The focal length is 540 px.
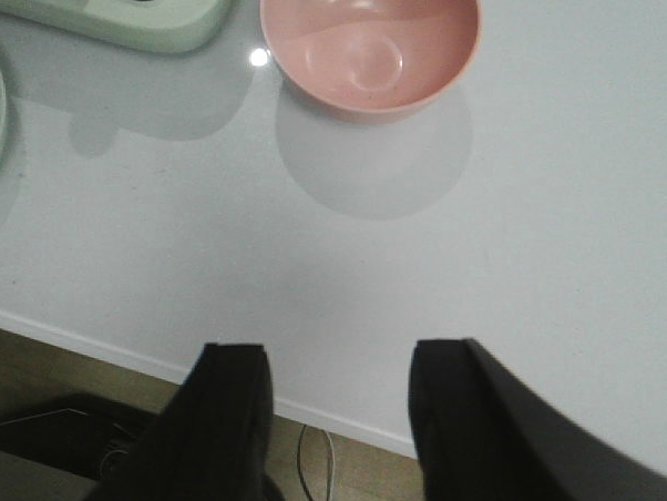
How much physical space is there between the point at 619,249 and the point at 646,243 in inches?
0.76

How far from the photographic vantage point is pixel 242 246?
351mm

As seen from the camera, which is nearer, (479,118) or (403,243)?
(403,243)

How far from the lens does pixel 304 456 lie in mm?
1079

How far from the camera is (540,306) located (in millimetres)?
354

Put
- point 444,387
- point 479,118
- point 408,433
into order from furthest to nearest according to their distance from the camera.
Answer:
point 479,118 → point 408,433 → point 444,387

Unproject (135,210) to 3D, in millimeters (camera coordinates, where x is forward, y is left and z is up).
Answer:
(352, 128, 26)

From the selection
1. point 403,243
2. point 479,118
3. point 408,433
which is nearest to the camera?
point 408,433

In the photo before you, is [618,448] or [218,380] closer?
[218,380]

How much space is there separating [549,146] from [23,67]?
14.25 inches

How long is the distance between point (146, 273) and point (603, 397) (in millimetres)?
294

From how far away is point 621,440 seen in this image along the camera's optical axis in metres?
0.338

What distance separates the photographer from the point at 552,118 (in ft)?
1.263

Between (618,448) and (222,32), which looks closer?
(618,448)

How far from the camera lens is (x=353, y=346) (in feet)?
1.120

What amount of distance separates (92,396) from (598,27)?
101.7 cm

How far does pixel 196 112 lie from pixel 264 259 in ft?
0.372

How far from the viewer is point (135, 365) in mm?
333

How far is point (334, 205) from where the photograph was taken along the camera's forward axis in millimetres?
361

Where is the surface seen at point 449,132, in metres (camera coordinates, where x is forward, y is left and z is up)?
(0.377, -0.080, 0.082)

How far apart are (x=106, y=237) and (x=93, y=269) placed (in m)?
0.022

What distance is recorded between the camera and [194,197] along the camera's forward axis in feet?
1.170

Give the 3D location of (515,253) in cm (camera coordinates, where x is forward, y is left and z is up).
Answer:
(36.1, -12.0, -0.2)
